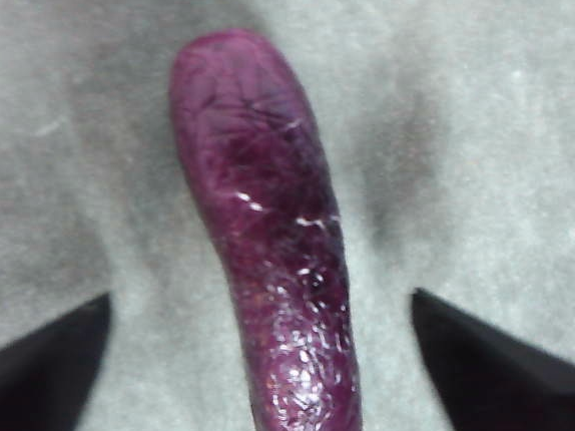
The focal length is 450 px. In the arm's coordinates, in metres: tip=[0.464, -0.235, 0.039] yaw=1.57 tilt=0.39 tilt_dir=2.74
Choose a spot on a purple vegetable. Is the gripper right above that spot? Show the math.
Purple vegetable: at (275, 243)
Where the gripper would land: (261, 305)
Offset right in the picture ≈ 0.001 m
Offset up in the picture ≈ 0.019 m
Picture right, in the arm's axes = (cos(yaw), sin(yaw)) = (cos(1.57), sin(1.57)) = (0.001, 1.000)
Picture up, in the arm's axes = (-sin(yaw), cos(yaw)) = (-1.000, 0.001)
Move = offset right × picture right + offset up × picture up = 0.001 × (0.001, 1.000) + 0.019 × (-1.000, 0.001) = (-0.019, 0.001) m
Goal = tip + move = (0.464, -0.235) + (-0.019, 0.001) = (0.445, -0.234) m
Length of the move = √((-0.019)² + 0.001²) = 0.019 m
Lined up (within 0.02 m)? 0.019 < 0.02, so yes
